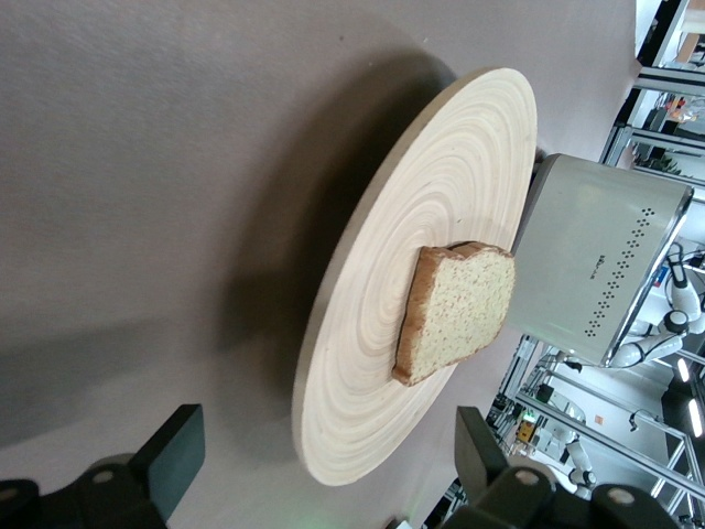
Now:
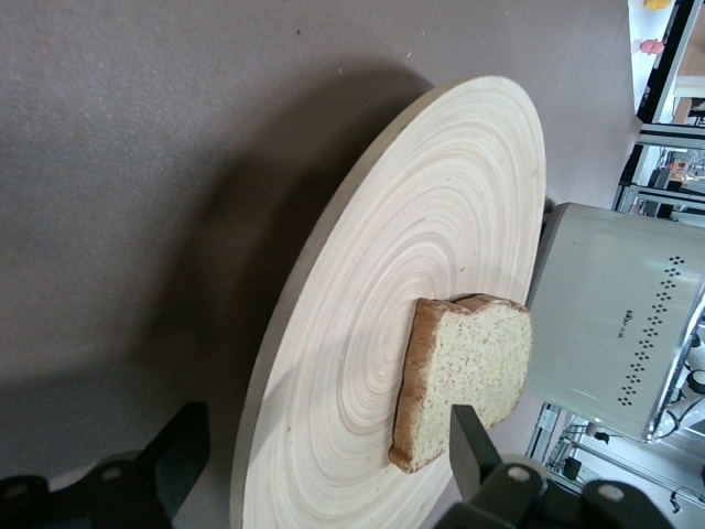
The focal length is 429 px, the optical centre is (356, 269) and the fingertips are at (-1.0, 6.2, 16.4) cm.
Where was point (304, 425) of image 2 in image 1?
[334, 346]
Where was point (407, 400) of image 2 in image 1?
[408, 329]
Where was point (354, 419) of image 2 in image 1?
[367, 343]
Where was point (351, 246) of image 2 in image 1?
[377, 212]
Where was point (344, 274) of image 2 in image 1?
[369, 233]
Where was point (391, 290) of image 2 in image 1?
[401, 241]
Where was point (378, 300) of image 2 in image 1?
[391, 249]
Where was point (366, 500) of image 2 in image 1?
[374, 406]
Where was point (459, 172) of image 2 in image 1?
[462, 142]
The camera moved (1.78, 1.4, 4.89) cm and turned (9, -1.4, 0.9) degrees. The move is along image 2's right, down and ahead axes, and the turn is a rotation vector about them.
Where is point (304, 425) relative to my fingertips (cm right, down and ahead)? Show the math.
In image 1: (334, 346)
Lens distortion: small
With the camera's turn undone = (334, 346) rotated by (-9, 1.4, -0.9) degrees = (346, 418)
Parallax in x = 346 - 304 = 42 px
Pixels from centre = 346 - 356 = -10 px
Depth = (focal length * move right - pixels from centre * move ahead) / parallax = (429 * 1.78 - (-10) * 4.89) / 42 = (763.62 - (-48.9)) / 42 = 812.52 / 42 = 19.3 cm
Right of the camera = (x - centre x) * depth / focal length = (304 - 356) * 19.3 / 429 = -2.3 cm
Down from the camera = (y - centre y) * depth / focal length = (425 - 269) * 19.3 / 429 = 7.0 cm
From the fingertips = (right, down, depth) - fingertips = (-2.3, 7.0, 19.3) - (-1.0, 6.2, 16.4) = (-1.3, 0.8, 2.9) cm
Between the fingers? no
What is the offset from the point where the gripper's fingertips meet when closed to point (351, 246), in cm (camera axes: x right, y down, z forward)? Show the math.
In image 1: (377, 212)
Lens distortion: small
With the camera's turn undone = (377, 212) rotated by (-9, 1.4, -0.9) degrees = (387, 279)
Parallax in x = 387 - 351 = 36 px
Pixels from centre = 387 - 356 = 31 px
Depth = (focal length * move right - pixels from centre * move ahead) / parallax = (429 * 1.78 - 31 * 4.89) / 36 = (763.62 - 151.59) / 36 = 612.03 / 36 = 17.0 cm
Right of the camera = (x - centre x) * depth / focal length = (351 - 356) * 17.0 / 429 = -0.2 cm
Down from the camera = (y - centre y) * depth / focal length = (246 - 269) * 17.0 / 429 = -0.9 cm
From the fingertips = (right, down, depth) - fingertips = (-0.2, -0.9, 17.0) - (-1.0, 6.2, 16.4) = (0.8, -7.1, 0.6) cm
Between the fingers? no
